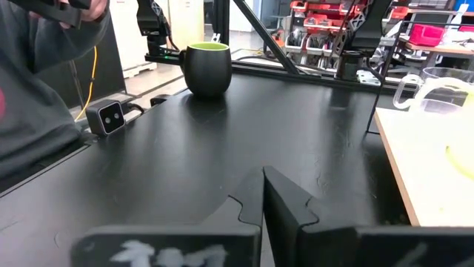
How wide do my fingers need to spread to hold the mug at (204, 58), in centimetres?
Probably around 10.1 centimetres.
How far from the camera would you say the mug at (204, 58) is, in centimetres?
About 45.2 centimetres.
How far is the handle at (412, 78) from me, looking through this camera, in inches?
The camera is 11.6 inches from the handle at (412, 78).
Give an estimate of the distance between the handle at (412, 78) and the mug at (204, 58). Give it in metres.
That's roughly 0.326 metres.
